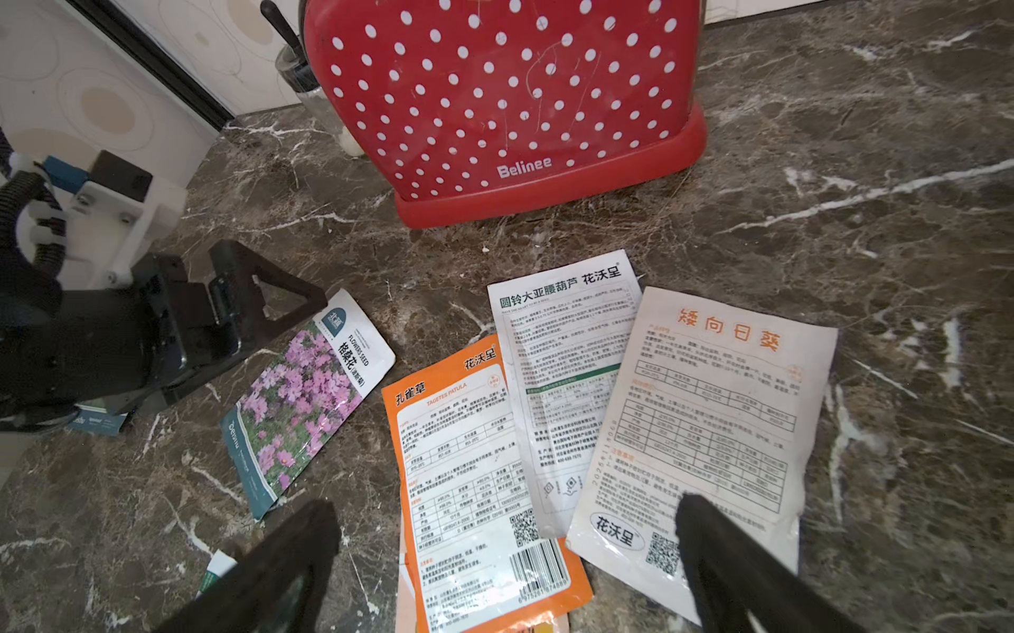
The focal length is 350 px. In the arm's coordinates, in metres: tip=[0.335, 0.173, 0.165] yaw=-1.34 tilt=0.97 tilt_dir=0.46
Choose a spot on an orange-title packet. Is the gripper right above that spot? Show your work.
Orange-title packet: at (713, 427)
Where the gripper would land: (581, 511)
Gap right in the image ~ 0.081 m
Gap up in the image ~ 0.043 m
Image right, in the arm's axes = (cos(yaw), sin(yaw)) = (cos(-1.34), sin(-1.34)) = (0.229, -0.973)
Image up, in the arm's axes = (-sin(yaw), cos(yaw)) = (0.973, 0.229)
Move = gap right * image right + gap up * image up = 0.081 * (0.229, -0.973) + 0.043 * (0.973, 0.229) = (0.060, -0.069) m
Goal = tip + move = (0.335, 0.173) + (0.060, -0.069) = (0.395, 0.104) m
Distance to move = sqrt(0.060**2 + (-0.069)**2) = 0.091 m
Lined up (within 0.02 m)? 0.091 >= 0.02, so no
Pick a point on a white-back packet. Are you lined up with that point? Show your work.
White-back packet: at (565, 373)
Where the gripper would land: (581, 511)
Gap right in the image ~ -0.004 m
Gap up in the image ~ 0.082 m
Image right, in the arm's axes = (cos(yaw), sin(yaw)) = (cos(-1.34), sin(-1.34)) = (0.229, -0.973)
Image up, in the arm's axes = (-sin(yaw), cos(yaw)) = (0.973, 0.229)
Move = gap right * image right + gap up * image up = -0.004 * (0.229, -0.973) + 0.082 * (0.973, 0.229) = (0.079, 0.023) m
Goal = tip + move = (0.335, 0.173) + (0.079, 0.023) = (0.414, 0.196) m
Distance to move = sqrt(0.079**2 + 0.023**2) = 0.082 m
Lined up (within 0.02 m)? 0.082 >= 0.02, so no
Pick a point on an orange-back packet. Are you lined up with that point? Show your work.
Orange-back packet: at (472, 482)
Where the gripper would land: (581, 511)
Gap right in the image ~ -0.072 m
Gap up in the image ~ 0.016 m
Image right, in the arm's axes = (cos(yaw), sin(yaw)) = (cos(-1.34), sin(-1.34)) = (0.229, -0.973)
Image up, in the arm's axes = (-sin(yaw), cos(yaw)) = (0.973, 0.229)
Move = gap right * image right + gap up * image up = -0.072 * (0.229, -0.973) + 0.016 * (0.973, 0.229) = (-0.001, 0.074) m
Goal = tip + move = (0.335, 0.173) + (-0.001, 0.074) = (0.334, 0.247) m
Distance to move = sqrt((-0.001)**2 + 0.074**2) = 0.074 m
Lined up (within 0.02 m)? 0.074 >= 0.02, so no
